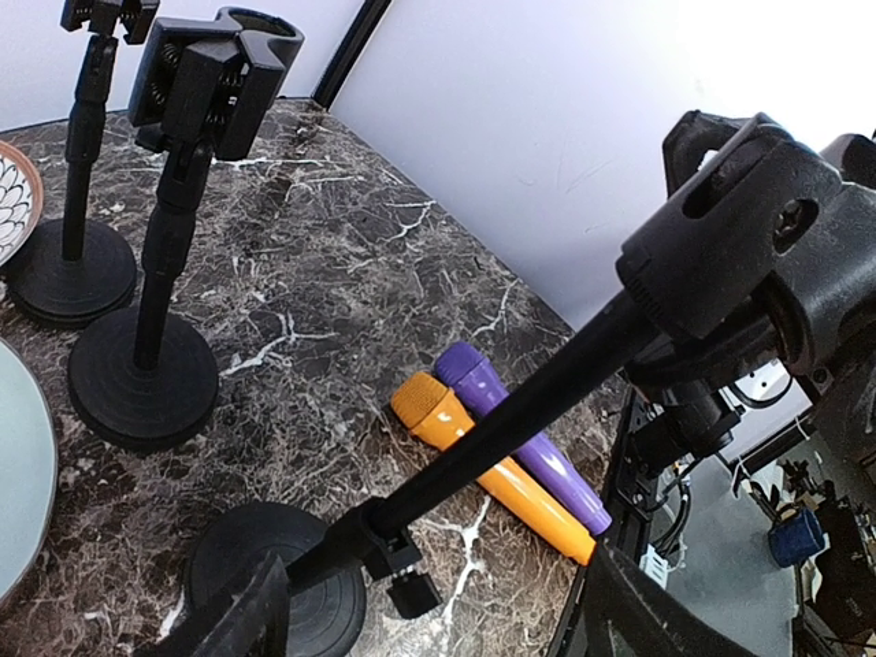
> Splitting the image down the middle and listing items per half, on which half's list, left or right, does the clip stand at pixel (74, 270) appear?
Left
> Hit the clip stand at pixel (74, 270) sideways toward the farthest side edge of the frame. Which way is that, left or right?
Right
